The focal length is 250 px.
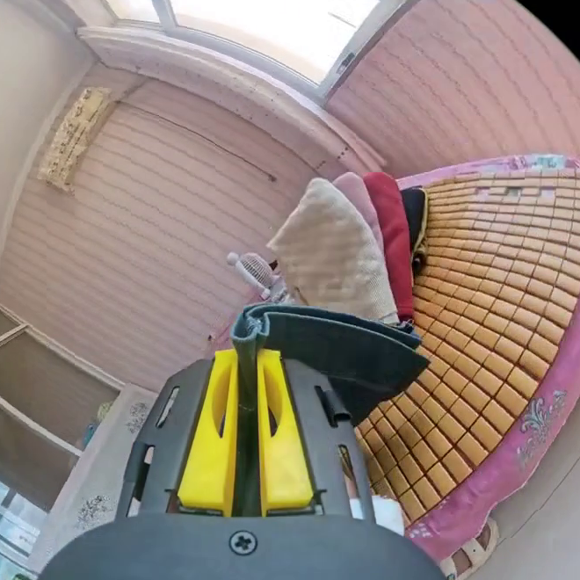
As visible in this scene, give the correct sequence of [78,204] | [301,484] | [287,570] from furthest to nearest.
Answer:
[78,204] → [301,484] → [287,570]

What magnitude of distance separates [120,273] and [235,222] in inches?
36.26

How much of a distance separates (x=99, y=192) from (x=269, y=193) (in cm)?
122.6

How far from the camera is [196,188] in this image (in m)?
1.615

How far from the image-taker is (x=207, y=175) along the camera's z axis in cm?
162.2

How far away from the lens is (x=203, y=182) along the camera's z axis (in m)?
1.622

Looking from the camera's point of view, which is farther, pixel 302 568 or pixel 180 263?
pixel 180 263

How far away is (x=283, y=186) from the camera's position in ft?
5.861

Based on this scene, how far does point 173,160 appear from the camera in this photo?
1.531 m

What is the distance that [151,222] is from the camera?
1.560 meters

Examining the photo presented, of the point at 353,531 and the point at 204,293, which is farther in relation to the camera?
the point at 204,293

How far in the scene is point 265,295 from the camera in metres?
1.179

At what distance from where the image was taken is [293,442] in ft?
0.212

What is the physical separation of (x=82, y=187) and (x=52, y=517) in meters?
2.176

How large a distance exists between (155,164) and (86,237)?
28.74 inches

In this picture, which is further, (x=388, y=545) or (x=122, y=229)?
(x=122, y=229)

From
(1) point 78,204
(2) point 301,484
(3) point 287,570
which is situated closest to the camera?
(3) point 287,570

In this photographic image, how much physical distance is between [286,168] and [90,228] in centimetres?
148.0

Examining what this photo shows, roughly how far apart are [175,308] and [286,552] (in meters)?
1.887

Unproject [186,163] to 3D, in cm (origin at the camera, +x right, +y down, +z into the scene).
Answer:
(-67.2, -92.7, 156.3)

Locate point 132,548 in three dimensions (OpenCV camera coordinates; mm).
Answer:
(-31, 52, 24)

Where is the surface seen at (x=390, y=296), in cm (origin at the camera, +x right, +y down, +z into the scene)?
(16.0, 0.5, 38.5)

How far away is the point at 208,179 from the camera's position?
5.349 feet
